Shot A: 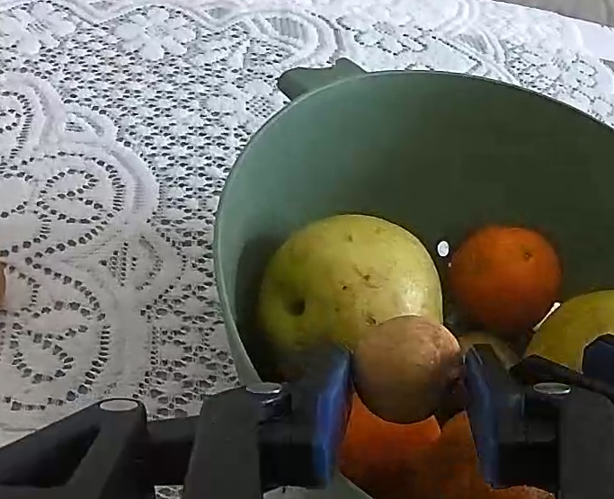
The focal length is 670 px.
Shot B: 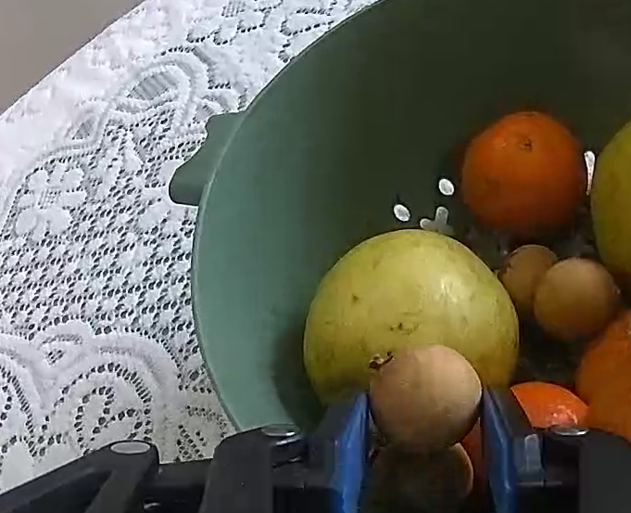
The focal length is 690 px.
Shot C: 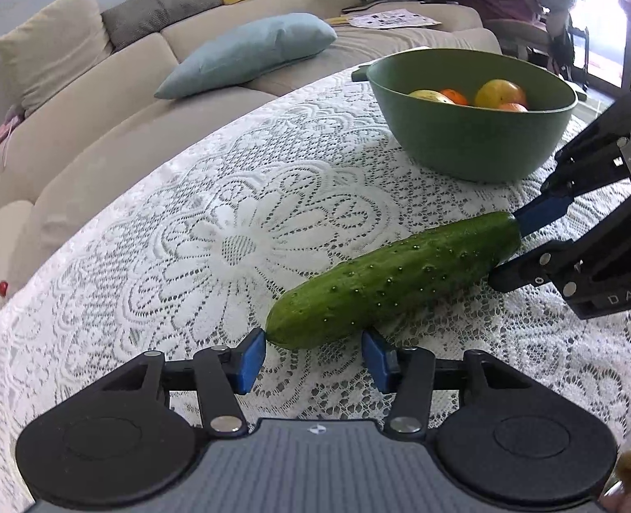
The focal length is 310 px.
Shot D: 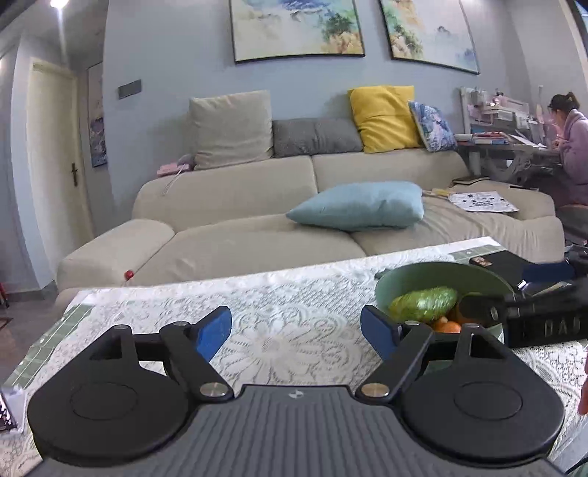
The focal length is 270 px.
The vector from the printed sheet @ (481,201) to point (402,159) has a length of 525 millimeters.
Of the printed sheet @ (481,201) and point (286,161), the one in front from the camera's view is the printed sheet @ (481,201).
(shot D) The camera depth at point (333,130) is 1397 millimeters.
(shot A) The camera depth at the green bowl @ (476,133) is 264 millimeters.
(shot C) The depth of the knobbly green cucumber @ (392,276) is 145 millimeters.
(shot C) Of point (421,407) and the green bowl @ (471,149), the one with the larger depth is the green bowl @ (471,149).
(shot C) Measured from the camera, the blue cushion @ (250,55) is 580 millimeters away.
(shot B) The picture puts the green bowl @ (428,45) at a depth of 230 millimeters.
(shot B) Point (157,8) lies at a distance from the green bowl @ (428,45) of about 259 millimeters.
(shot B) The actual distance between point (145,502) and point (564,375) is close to 149 millimeters.
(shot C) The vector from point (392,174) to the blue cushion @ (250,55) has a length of 548 millimeters.
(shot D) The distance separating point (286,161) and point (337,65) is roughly 712 millimeters.
